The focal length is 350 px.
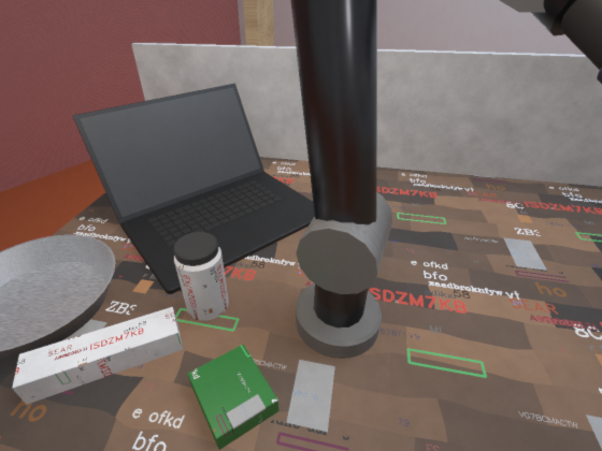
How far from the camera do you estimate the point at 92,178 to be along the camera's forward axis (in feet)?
8.041

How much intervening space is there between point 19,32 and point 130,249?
93.58 inches

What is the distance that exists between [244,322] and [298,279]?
0.394 feet

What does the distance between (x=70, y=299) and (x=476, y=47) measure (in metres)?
2.688

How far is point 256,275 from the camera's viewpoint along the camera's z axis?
591mm

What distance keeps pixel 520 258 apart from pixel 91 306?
711 mm

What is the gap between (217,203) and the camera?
74.9 cm

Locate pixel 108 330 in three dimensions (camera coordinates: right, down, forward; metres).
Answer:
(-0.256, 0.139, 0.448)

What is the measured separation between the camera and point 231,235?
659 millimetres

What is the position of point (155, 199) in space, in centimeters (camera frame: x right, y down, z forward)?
(-31.1, -5.6, 72.3)

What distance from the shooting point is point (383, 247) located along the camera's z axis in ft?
1.289

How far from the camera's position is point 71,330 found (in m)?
0.472

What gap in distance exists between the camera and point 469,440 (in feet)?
1.289

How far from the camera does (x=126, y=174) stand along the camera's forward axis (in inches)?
27.13

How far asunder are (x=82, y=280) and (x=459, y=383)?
587 millimetres

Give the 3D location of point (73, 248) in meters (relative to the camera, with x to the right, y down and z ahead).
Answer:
(-0.405, 0.041, 0.598)

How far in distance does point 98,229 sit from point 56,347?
0.317 m

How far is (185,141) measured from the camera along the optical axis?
2.486ft
